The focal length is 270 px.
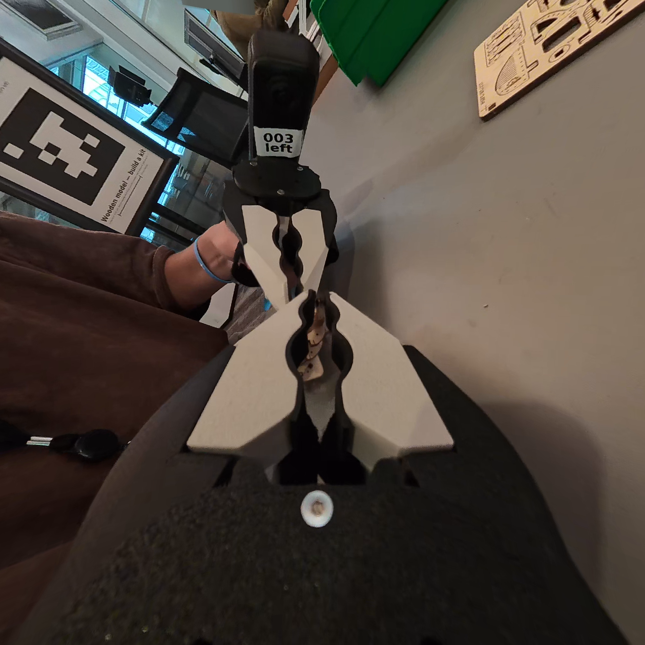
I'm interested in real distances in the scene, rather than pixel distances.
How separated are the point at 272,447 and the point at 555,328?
12.2cm

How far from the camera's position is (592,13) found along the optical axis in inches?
5.79

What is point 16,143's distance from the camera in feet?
1.563

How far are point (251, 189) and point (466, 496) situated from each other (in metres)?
0.227

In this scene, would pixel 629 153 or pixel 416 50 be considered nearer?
pixel 629 153

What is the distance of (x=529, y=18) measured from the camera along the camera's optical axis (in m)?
0.182

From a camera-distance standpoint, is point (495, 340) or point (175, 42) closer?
point (495, 340)

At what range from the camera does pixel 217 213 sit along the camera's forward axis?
151.71 inches

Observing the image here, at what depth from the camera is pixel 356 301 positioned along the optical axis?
22.3 centimetres

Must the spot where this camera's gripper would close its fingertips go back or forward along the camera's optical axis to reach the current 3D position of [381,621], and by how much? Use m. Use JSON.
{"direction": "back", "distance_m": 0.114}

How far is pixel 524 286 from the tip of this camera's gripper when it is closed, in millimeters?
99

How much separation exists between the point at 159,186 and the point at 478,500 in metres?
0.754

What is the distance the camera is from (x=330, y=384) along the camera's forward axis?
21.1 centimetres

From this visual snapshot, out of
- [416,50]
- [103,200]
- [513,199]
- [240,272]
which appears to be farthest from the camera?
[103,200]

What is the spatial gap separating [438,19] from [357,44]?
0.089m

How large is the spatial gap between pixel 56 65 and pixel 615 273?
4975mm

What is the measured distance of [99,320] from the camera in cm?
32.4

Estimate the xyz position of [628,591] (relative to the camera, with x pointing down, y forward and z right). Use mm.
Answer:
(76, 77, 87)

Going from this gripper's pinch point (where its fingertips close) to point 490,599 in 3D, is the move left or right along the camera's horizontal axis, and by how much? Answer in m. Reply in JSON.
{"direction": "right", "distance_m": 0.025}

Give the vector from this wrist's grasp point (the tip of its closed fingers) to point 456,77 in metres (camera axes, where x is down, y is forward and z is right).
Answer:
(-0.193, 0.078, 0.115)

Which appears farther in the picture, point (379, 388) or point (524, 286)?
point (524, 286)

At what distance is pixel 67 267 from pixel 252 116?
12.10 inches

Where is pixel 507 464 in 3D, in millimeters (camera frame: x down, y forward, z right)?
(32, 60, 41)

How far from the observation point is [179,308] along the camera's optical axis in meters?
0.411

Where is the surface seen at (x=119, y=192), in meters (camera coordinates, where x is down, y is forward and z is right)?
(-0.269, 0.560, -0.421)

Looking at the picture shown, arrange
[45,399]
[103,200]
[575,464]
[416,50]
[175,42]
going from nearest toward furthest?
1. [575,464]
2. [45,399]
3. [416,50]
4. [103,200]
5. [175,42]

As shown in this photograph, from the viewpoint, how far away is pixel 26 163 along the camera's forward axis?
483 mm
